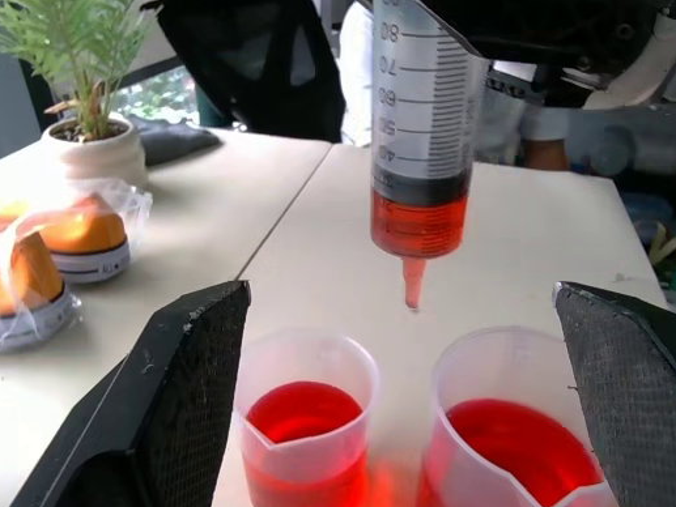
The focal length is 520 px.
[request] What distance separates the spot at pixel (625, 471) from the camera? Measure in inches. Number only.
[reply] 2.9
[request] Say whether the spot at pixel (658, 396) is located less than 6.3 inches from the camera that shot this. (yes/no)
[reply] yes
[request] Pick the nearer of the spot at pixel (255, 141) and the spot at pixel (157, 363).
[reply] spot at pixel (157, 363)
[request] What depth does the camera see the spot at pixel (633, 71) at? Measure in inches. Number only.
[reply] 7.4
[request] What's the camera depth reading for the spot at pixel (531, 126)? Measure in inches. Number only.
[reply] 39.6
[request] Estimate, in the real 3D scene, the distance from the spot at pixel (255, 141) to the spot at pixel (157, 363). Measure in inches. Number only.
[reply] 28.7
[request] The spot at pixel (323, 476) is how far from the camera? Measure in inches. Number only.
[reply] 9.7
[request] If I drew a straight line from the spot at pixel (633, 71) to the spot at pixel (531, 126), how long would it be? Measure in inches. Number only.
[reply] 34.7
